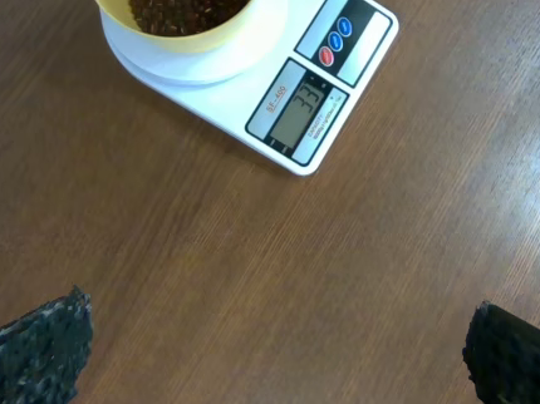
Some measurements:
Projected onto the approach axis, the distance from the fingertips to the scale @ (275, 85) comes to 24 cm.
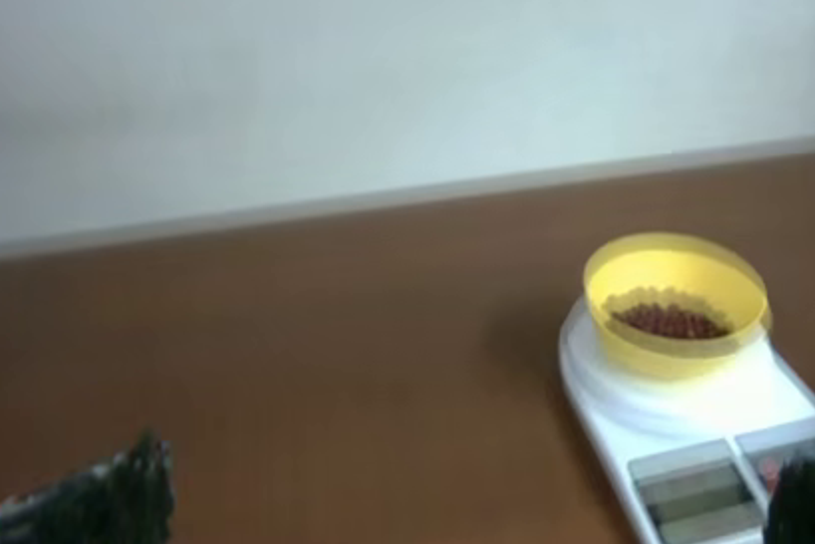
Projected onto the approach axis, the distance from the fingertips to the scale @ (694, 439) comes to 25 cm.
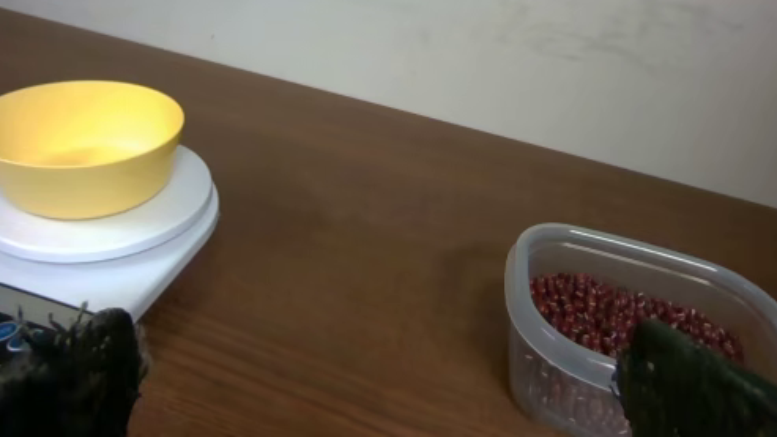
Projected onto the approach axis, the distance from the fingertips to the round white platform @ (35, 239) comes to 17 cm.
